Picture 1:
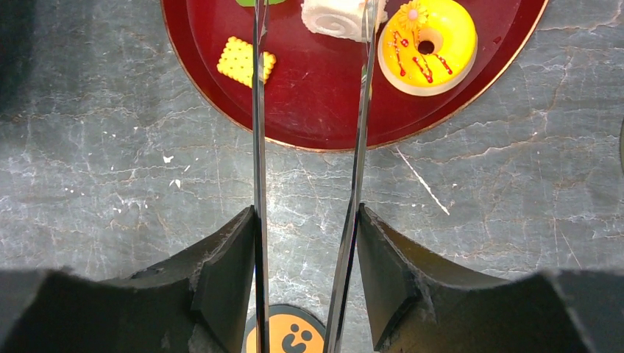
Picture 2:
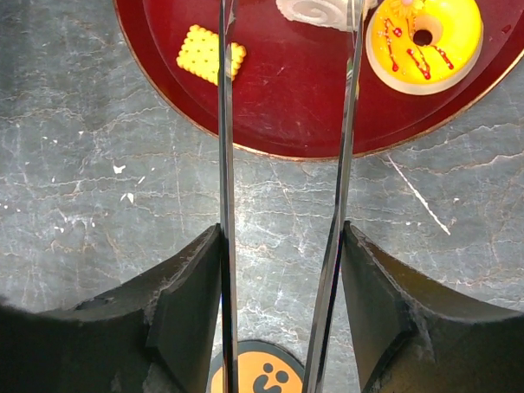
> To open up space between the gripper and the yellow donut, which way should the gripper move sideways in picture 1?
Left
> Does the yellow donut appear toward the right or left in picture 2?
Right
